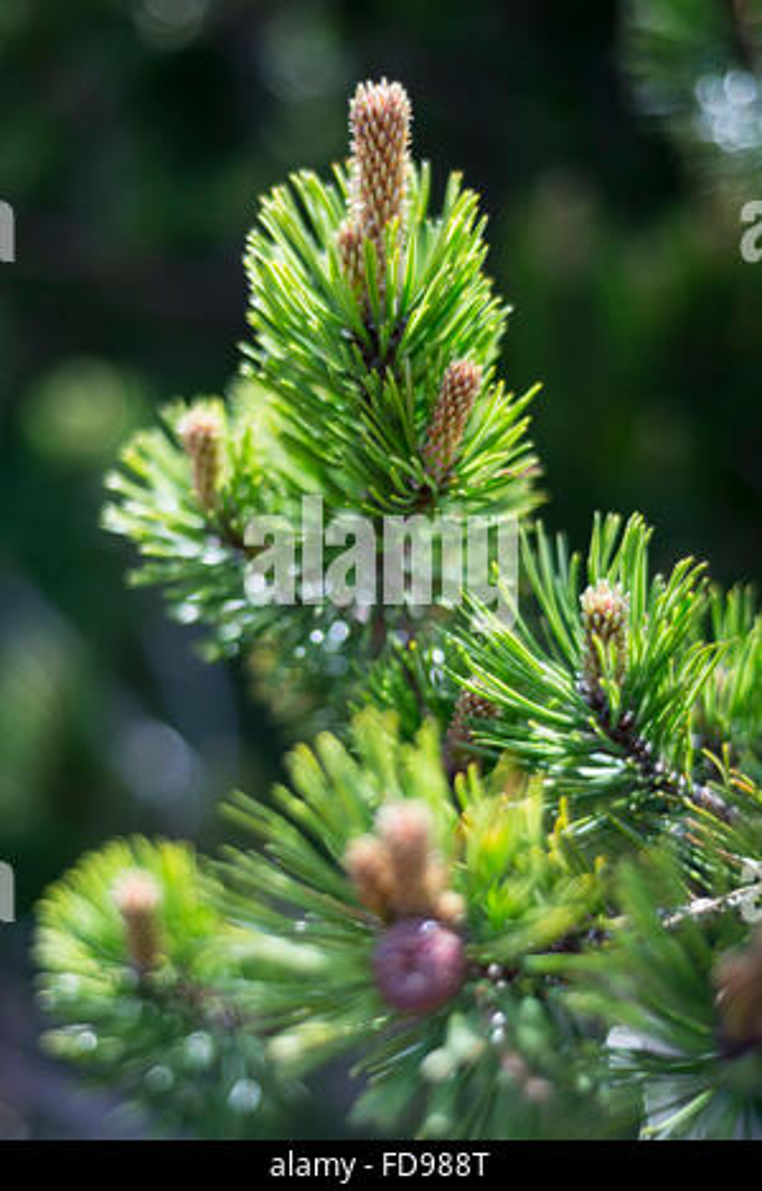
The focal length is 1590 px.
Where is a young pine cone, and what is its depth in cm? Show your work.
Position in the image: (379, 158)
Endpoints: (379, 270), (382, 79)
Size in the image = sqrt((382 - 379)**2 + (270 - 79)**2) = 191 px
Real size ~ 3.8 cm
Distance from the camera = focal length * real size / size in the image = 1590 * 3.8 / 191 = 31.6 cm
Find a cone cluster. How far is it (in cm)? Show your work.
Position in the image: (450, 417)
Endpoints: (433, 478), (468, 361)
Size in the image = sqrt((468 - 433)**2 + (478 - 361)**2) = 122 px
Real size ~ 2.5 cm
Distance from the camera = focal length * real size / size in the image = 1590 * 2.5 / 122 = 32.6 cm
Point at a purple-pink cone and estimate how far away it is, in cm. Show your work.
Position in the image: (420, 966)
Endpoints: (407, 1011), (430, 920)
Size in the image = sqrt((430 - 407)**2 + (1011 - 920)**2) = 94 px
Real size ~ 1.6 cm
Distance from the camera = focal length * real size / size in the image = 1590 * 1.6 / 94 = 27.1 cm
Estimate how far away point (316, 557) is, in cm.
35.8
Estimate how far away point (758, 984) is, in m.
0.261
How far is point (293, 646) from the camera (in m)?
0.373
